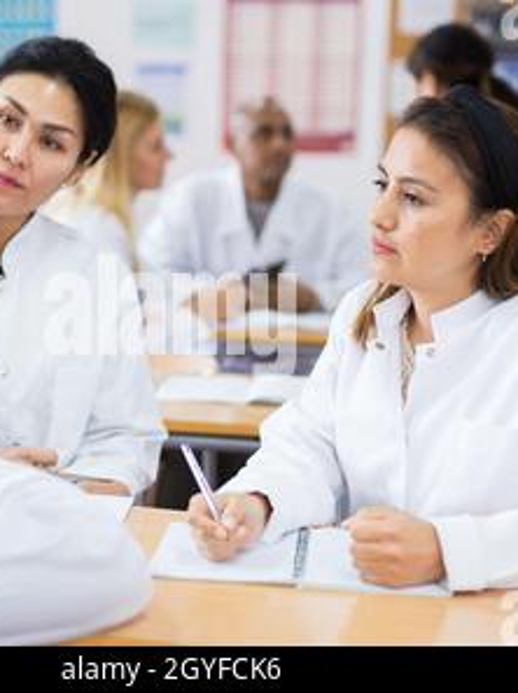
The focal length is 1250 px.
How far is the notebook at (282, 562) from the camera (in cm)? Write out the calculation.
Endpoints: (151, 571), (449, 592)
Real span: about 36.9 cm
Span in pixels = sqrt((449 - 151)^2 + (592 - 571)^2) = 299 px
Distance = focal length * real span / span in pixels = 1250 * 36.9 / 299 = 154.3 cm
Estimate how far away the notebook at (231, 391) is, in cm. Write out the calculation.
Endpoints: (159, 389), (299, 389)
Real span: about 32.0 cm
Span in pixels = 299 - 159 = 140 px
Distance = focal length * real span / span in pixels = 1250 * 32.0 / 140 = 285.7 cm
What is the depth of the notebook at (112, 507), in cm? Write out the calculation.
Endpoints: (91, 497), (133, 500)
Real span: about 6.0 cm
Span in pixels = sqrt((133 - 91)^2 + (500 - 497)^2) = 42 px
Distance = focal length * real span / span in pixels = 1250 * 6.0 / 42 = 178.6 cm
